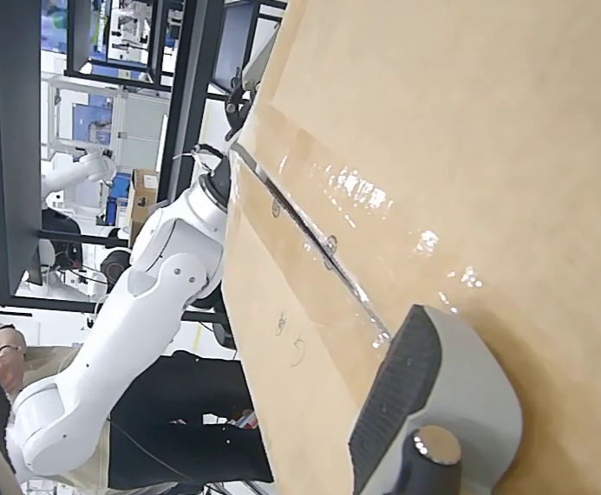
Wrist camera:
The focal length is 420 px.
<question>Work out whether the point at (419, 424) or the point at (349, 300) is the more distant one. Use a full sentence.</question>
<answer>Of the point at (419, 424) and the point at (349, 300), the camera is farther from the point at (349, 300).</answer>
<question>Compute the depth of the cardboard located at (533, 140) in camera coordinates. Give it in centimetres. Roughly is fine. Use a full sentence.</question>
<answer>The cardboard located at (533, 140) is at a depth of 11 centimetres.</answer>
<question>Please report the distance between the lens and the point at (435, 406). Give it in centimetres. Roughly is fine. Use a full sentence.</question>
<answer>Seen from the camera, the point at (435, 406) lies at a depth of 8 centimetres.</answer>
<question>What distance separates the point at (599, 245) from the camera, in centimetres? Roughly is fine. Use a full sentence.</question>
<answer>In camera coordinates, the point at (599, 245) has a depth of 10 centimetres.</answer>
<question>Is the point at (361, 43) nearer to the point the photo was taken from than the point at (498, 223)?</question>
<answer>No</answer>
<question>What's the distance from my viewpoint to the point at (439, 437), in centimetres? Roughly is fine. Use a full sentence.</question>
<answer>Looking through the camera, the point at (439, 437) is about 7 centimetres away.</answer>
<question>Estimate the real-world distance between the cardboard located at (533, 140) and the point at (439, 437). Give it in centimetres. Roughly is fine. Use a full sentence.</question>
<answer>The direct distance between the cardboard located at (533, 140) and the point at (439, 437) works out to 8 centimetres.</answer>
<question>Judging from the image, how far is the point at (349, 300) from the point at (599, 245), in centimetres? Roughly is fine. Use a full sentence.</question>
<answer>The 3D distance between the point at (349, 300) and the point at (599, 245) comes to 8 centimetres.</answer>
